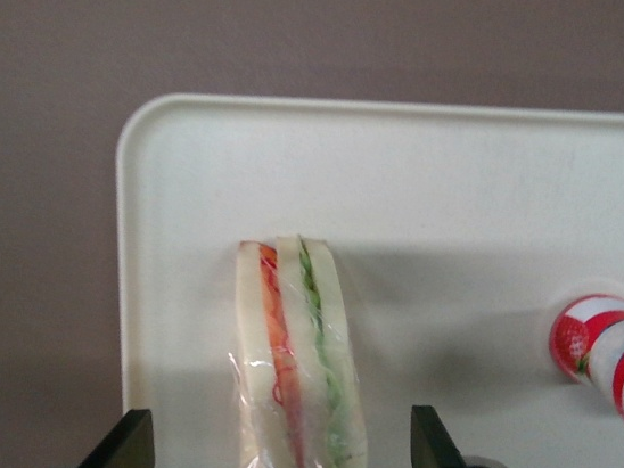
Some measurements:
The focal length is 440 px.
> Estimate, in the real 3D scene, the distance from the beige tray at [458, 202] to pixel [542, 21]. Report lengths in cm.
9.8 cm
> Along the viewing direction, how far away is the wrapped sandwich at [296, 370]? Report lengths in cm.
17.4 cm
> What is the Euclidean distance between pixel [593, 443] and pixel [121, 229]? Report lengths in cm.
28.6 cm
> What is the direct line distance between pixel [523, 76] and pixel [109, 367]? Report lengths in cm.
27.1 cm
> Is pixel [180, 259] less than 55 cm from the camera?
yes
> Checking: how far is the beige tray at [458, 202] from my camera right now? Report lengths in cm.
23.0 cm
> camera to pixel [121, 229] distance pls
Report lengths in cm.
22.7 cm
